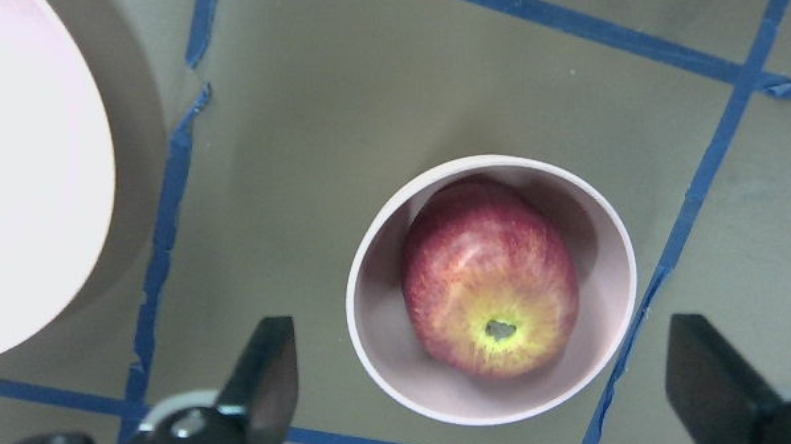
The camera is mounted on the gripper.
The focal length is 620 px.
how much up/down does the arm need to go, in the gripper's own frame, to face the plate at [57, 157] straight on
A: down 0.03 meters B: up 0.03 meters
B: up 0.03 meters
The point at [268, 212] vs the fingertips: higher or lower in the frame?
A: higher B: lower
A: higher
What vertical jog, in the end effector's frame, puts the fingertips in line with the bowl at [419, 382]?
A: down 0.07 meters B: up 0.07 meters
A: down 0.07 meters
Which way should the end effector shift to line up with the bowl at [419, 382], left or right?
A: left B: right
A: left
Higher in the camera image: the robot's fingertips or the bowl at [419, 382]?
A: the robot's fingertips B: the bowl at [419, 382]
A: the robot's fingertips
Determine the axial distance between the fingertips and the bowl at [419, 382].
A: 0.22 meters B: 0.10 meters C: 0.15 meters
B: 0.10 meters
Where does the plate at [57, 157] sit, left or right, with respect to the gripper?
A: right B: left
B: left
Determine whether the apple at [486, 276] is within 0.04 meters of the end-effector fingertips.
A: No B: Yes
A: No
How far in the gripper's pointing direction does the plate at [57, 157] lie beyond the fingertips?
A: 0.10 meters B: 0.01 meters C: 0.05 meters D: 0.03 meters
A: 0.10 meters
